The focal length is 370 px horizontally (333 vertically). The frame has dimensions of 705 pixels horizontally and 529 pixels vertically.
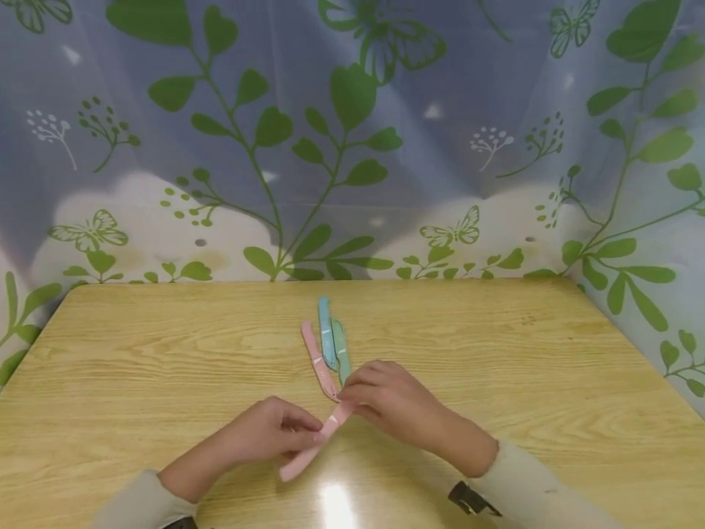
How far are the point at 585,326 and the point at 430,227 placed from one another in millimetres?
359

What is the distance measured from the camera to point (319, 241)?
0.645 metres

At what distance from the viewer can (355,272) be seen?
0.728 m

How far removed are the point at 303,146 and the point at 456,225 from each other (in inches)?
11.65

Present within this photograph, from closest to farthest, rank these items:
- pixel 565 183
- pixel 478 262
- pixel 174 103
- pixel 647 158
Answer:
pixel 174 103 < pixel 647 158 < pixel 565 183 < pixel 478 262

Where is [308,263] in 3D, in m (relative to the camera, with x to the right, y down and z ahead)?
(-0.083, -0.001, 0.685)

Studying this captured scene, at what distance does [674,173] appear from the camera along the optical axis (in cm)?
52.5

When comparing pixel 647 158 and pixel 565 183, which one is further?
pixel 565 183

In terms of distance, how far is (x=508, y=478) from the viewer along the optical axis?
350mm

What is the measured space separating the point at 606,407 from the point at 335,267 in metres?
0.490

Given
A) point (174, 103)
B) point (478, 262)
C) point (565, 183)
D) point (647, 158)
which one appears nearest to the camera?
point (174, 103)

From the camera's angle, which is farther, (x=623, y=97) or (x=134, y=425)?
(x=623, y=97)

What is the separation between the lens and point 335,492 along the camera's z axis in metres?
0.431

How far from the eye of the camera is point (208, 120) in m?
0.464

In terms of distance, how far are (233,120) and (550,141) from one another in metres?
0.434

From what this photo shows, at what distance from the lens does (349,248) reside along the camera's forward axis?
0.673 m

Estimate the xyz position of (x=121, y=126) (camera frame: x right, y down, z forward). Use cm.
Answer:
(-29.6, -19.7, 46.5)

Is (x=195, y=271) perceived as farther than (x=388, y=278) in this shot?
No

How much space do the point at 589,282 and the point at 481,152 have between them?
42.6 centimetres

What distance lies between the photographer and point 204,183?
52.9 centimetres

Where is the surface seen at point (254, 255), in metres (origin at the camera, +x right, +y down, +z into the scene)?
(-0.176, -0.017, 0.656)

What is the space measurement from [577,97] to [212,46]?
1.591ft

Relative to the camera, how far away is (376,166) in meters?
0.522
